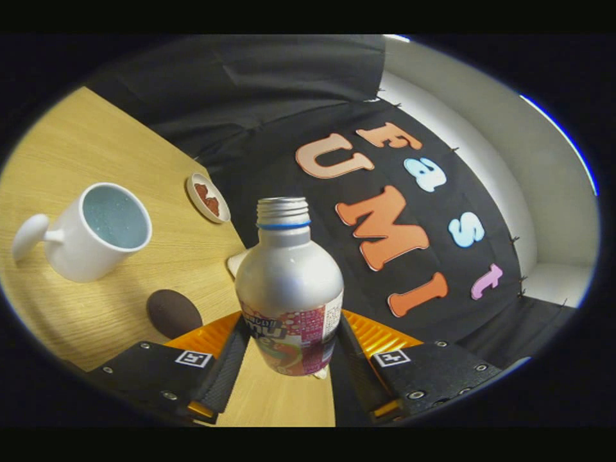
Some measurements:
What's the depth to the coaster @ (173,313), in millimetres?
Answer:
226
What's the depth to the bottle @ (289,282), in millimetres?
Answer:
101
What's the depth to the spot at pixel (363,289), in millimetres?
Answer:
755
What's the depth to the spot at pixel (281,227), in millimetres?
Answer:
105
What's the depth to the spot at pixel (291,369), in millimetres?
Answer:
120
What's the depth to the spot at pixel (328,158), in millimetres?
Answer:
863
